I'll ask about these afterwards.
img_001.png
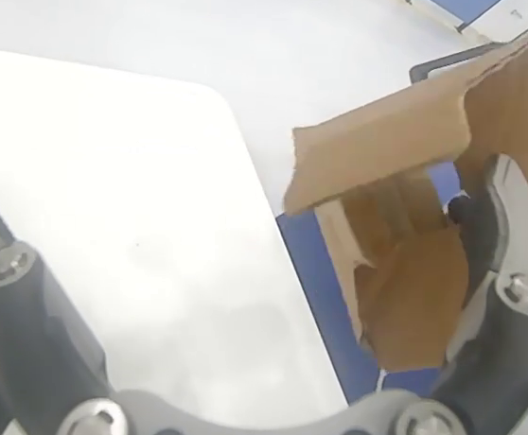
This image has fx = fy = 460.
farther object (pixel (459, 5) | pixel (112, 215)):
pixel (459, 5)
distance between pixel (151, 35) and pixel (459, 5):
4.509 meters
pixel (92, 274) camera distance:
0.471 meters
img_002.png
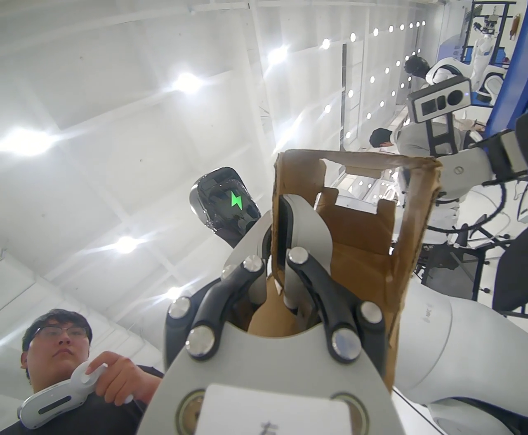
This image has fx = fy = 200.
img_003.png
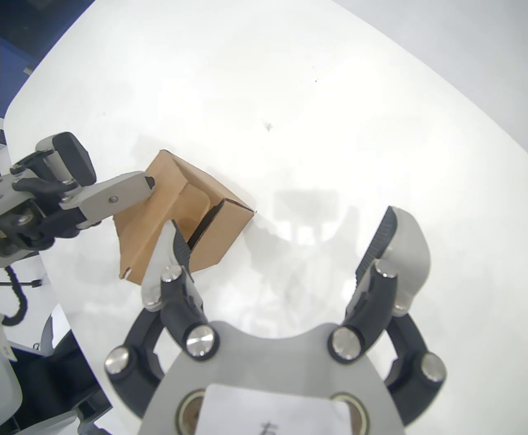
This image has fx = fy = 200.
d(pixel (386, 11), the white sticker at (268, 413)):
0.377 meters
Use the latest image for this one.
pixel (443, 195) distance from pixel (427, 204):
0.019 meters
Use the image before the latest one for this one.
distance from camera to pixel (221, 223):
0.560 meters
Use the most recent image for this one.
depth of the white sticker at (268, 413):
0.045 meters
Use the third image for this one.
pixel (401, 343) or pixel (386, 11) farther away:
pixel (386, 11)
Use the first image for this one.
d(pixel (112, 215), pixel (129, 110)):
0.162 meters
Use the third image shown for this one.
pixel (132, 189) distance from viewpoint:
0.131 meters
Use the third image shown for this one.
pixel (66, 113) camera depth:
0.321 meters
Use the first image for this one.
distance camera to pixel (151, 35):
1.762 meters
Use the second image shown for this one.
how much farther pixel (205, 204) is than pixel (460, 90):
0.315 meters
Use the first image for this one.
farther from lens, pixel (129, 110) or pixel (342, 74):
pixel (342, 74)
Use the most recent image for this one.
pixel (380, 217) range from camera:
0.203 meters
